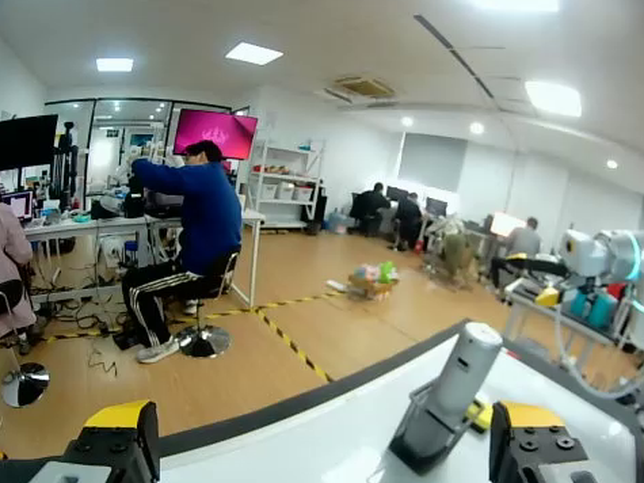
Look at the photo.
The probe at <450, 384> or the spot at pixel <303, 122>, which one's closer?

The probe at <450, 384>

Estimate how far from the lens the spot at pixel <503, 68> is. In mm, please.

2058 millimeters

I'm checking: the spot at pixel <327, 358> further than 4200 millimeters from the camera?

No

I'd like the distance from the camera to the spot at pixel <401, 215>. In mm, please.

5205 millimeters

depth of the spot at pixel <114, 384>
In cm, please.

107.0 centimeters

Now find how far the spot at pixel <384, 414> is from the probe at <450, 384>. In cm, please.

16.3 centimeters

